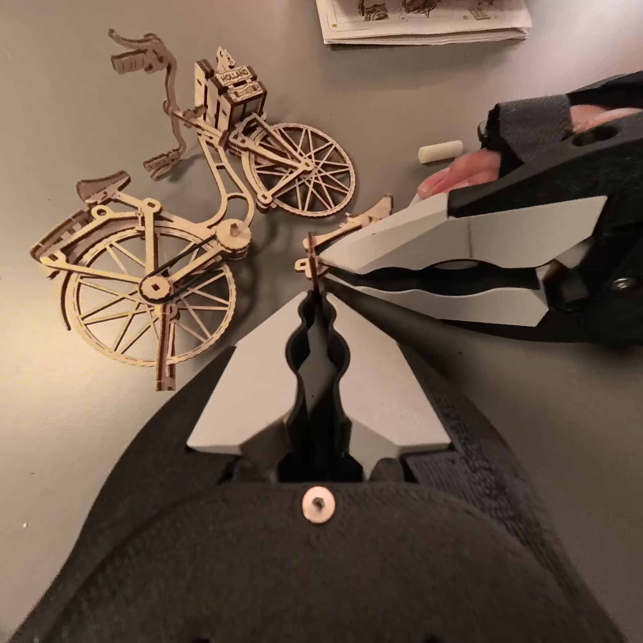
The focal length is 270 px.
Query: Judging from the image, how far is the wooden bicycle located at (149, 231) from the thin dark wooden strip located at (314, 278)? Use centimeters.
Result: distance from the wooden bicycle located at (149, 231) to the thin dark wooden strip located at (314, 278) is roughly 8 cm
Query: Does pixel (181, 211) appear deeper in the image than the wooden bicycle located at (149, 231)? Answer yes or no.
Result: yes
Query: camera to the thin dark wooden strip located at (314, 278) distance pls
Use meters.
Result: In this image, the depth of the thin dark wooden strip located at (314, 278) is roughly 0.13 m.
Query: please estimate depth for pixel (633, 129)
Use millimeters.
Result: The camera is separated from pixel (633, 129) by 68 mm.
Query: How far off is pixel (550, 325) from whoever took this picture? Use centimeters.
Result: From the lens, pixel (550, 325) is about 12 cm away.
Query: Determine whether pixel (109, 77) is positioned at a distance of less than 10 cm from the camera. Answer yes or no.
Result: no
